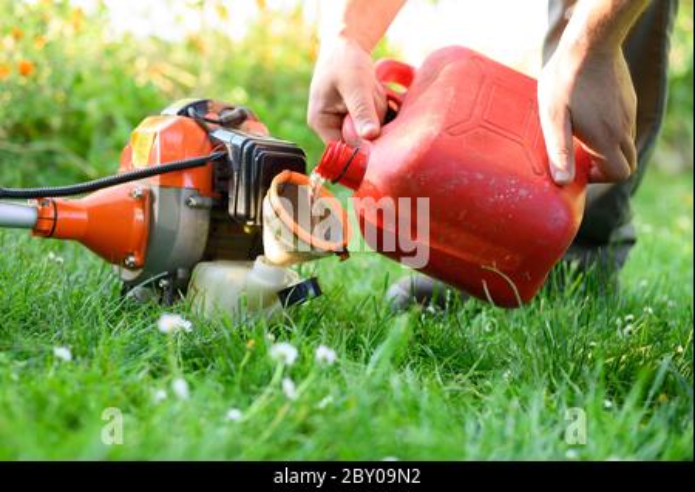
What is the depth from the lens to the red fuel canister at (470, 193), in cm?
237.1
